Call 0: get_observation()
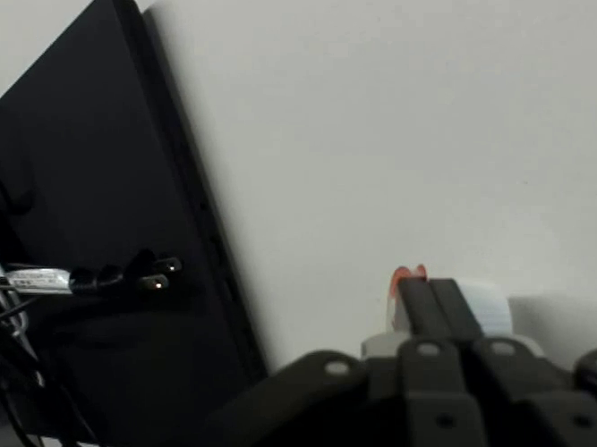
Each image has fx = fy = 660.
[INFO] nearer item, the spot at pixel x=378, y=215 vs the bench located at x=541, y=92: bench located at x=541, y=92
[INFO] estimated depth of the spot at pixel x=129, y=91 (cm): 30.2
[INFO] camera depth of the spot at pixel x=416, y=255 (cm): 23.3
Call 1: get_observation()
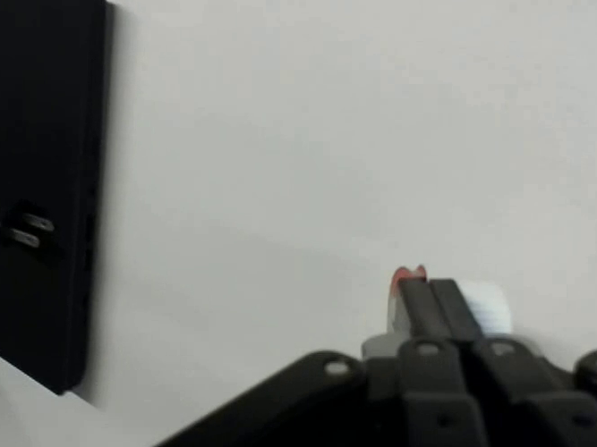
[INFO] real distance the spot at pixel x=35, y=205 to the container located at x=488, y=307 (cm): 24.5
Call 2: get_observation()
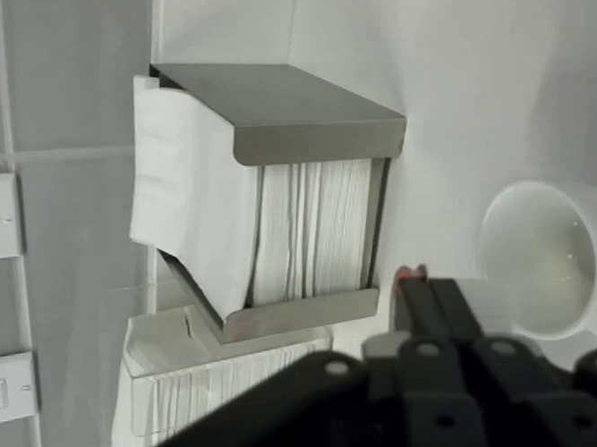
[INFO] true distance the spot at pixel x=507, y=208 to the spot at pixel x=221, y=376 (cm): 29.1
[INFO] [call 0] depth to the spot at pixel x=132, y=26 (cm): 29.7
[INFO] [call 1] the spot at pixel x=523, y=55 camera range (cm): 22.3
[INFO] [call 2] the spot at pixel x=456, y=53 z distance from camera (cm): 34.7
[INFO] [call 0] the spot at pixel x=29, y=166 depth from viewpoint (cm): 40.2
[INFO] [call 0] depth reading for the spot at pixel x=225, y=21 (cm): 27.4
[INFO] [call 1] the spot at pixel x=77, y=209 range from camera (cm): 34.3
